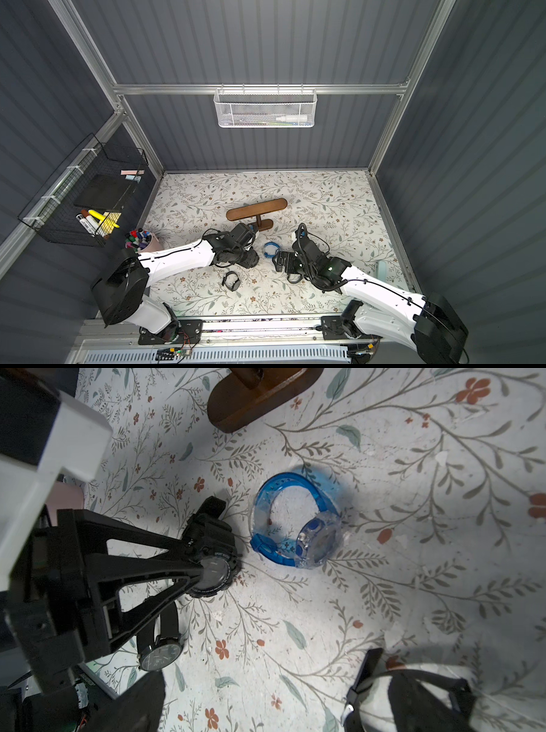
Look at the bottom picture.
Please state the horizontal and vertical adjustment that aligns the gripper's axis with the black strap watch at (365, 708). Spell it out. Right: six centimetres, then down: seven centimetres
Fingertips: closer than 30 centimetres to the chunky black sport watch at (213, 562)? Yes
Distance the end effector must still advance to draw level with the black strap watch at (365, 708)? Spell it out. Four centimetres
